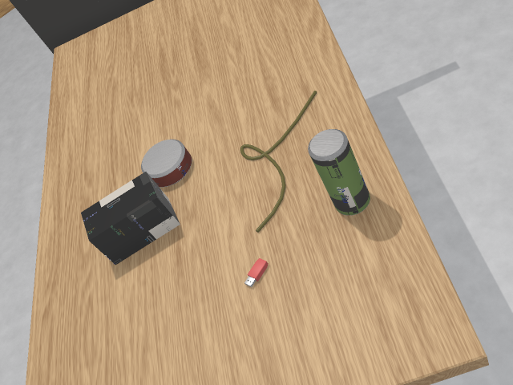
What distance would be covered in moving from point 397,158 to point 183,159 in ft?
2.76

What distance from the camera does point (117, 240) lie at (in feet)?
3.09

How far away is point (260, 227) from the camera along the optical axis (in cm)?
90.1

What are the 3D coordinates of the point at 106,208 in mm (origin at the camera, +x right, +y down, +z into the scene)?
(-236, 26, 946)

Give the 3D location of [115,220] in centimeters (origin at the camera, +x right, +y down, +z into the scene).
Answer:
(-21.5, 4.4, 92.1)

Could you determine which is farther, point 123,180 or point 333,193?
point 123,180

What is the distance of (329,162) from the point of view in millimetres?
764

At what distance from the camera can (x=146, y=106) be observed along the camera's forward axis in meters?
1.20

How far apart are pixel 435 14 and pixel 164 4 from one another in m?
0.99

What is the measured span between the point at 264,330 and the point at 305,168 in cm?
27.2

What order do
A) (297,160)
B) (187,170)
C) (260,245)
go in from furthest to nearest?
(187,170) → (297,160) → (260,245)

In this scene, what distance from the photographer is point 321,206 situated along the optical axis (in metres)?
0.89

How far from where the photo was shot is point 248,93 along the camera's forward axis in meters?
1.11

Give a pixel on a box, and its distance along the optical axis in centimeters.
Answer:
(129, 218), 92.2 centimeters

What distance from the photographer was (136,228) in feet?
3.09

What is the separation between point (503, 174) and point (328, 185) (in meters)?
0.89

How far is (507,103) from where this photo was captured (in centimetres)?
165.2

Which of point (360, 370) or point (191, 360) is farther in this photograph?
point (191, 360)
